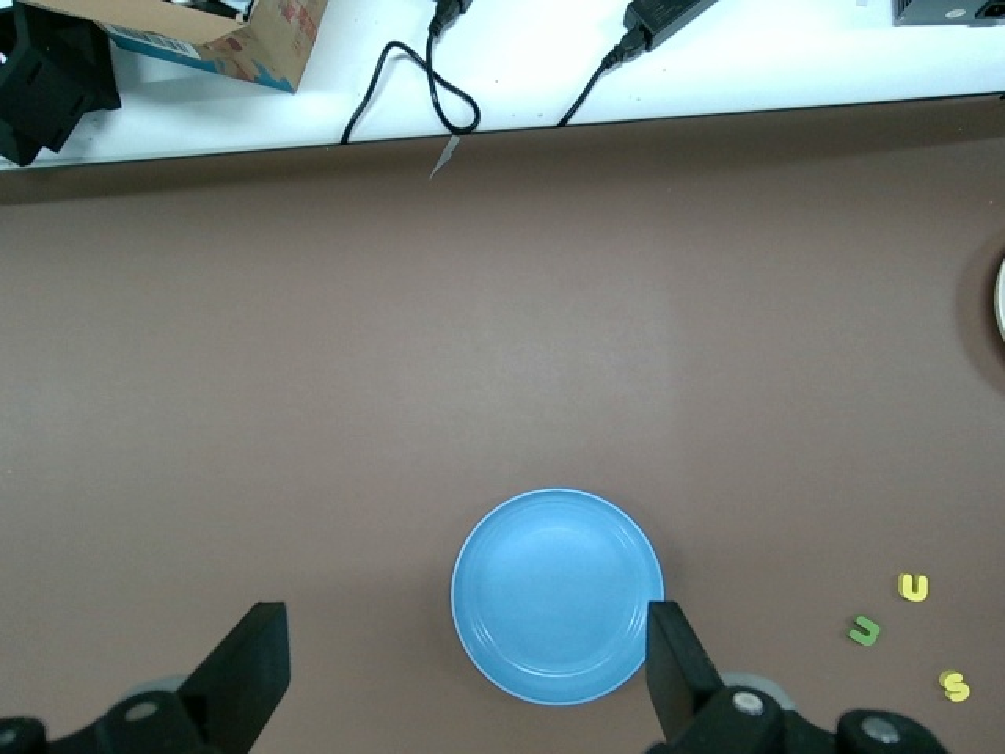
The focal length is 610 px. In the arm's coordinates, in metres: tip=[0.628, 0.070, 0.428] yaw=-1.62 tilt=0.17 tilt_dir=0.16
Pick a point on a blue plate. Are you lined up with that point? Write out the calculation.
Blue plate: at (556, 572)
Where the gripper would land: (515, 482)
Error right in the picture ~ 0.038 m
Error up in the picture ~ -0.086 m
Picture right, in the arm's axes = (cos(yaw), sin(yaw)) = (cos(-1.62), sin(-1.62)) = (-0.049, -0.999)
Picture up, in the arm's axes = (-sin(yaw), cos(yaw)) = (0.999, -0.049)
Move = error right * picture right + error up * picture up = 0.038 * (-0.049, -0.999) + (-0.086) * (0.999, -0.049) = (-0.088, -0.034) m
New position = tip + move = (0.628, 0.070) + (-0.088, -0.034) = (0.540, 0.036) m
Length of the move = sqrt((-0.088)**2 + (-0.034)**2) = 0.094 m
Lined up (within 0.02 m)? 0.094 >= 0.02, so no
